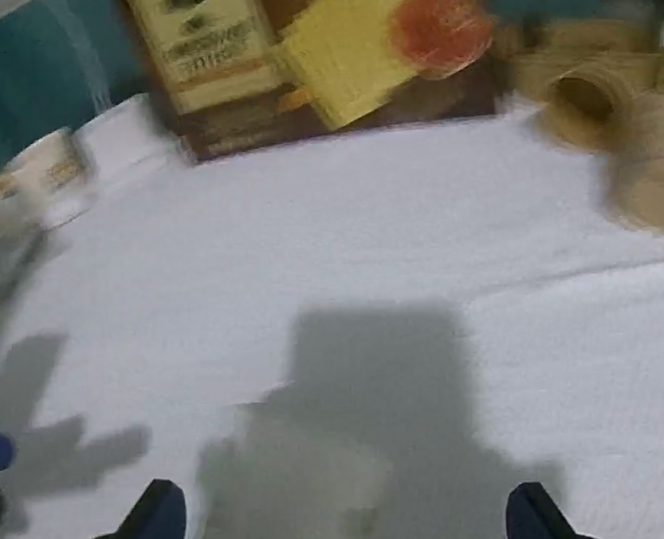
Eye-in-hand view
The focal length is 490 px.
Operator: By how much does the camera's distance to the small mug near x=44, y=183 exceed its distance to the cup near x=296, y=528 in inches? Roughly is fine. Leave out the unit.
Robot: 13
Operator: Out of the spot at x=645, y=60 and the spot at x=489, y=436, which one is the farther away?
Robot: spot at x=645, y=60
Operator: Please report the distance between the lens and the spot at x=418, y=15. (Unit: inches) Roughly is fine. Leave out the unit.
Robot: 15
Operator: What is the distance between the camera and the spot at x=635, y=298 in inches? Roughly is fine. Leave out the unit.
Robot: 10
Operator: Need depth of the spot at x=477, y=182 from the camera. (Unit: inches) Roughly is fine. Leave out the unit.
Robot: 14
